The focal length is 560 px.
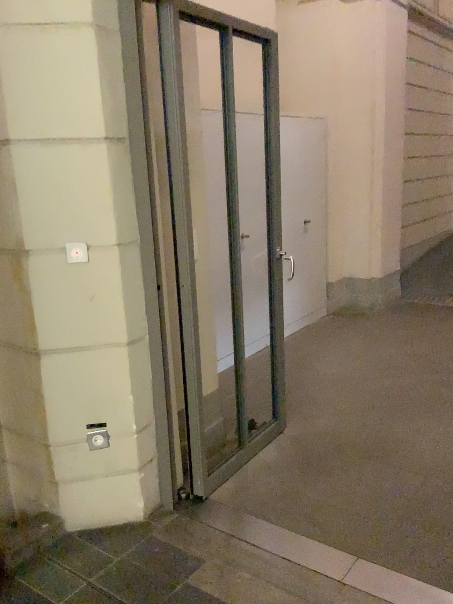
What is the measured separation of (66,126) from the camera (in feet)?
6.72

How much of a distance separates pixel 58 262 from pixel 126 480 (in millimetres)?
978

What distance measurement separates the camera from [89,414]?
2.31 metres

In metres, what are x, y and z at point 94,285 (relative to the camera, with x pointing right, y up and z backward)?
(-0.52, 0.06, -2.20)

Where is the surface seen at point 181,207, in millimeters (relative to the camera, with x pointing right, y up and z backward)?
(-184, 385, -2285)

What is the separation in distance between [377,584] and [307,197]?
11.6ft

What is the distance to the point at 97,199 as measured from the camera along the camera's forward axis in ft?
6.98

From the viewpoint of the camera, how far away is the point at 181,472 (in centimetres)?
253

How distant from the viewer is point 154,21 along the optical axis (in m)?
2.12

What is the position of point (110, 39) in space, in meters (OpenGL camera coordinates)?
(-0.42, 0.95, -2.05)

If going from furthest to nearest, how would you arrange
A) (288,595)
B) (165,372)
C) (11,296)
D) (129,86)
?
1. (165,372)
2. (11,296)
3. (129,86)
4. (288,595)

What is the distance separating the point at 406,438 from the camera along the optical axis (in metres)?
3.05

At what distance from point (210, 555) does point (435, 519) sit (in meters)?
0.97

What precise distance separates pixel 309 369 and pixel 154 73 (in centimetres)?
255

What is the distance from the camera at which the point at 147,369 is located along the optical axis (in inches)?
93.7

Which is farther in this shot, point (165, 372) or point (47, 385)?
point (165, 372)

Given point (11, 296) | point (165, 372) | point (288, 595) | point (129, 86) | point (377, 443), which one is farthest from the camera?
point (377, 443)

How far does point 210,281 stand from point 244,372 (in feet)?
1.64

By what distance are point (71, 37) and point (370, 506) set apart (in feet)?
7.35

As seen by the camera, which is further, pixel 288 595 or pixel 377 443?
pixel 377 443

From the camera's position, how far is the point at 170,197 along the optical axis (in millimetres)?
2251

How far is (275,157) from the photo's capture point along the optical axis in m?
2.85

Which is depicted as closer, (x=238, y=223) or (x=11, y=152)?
(x=11, y=152)
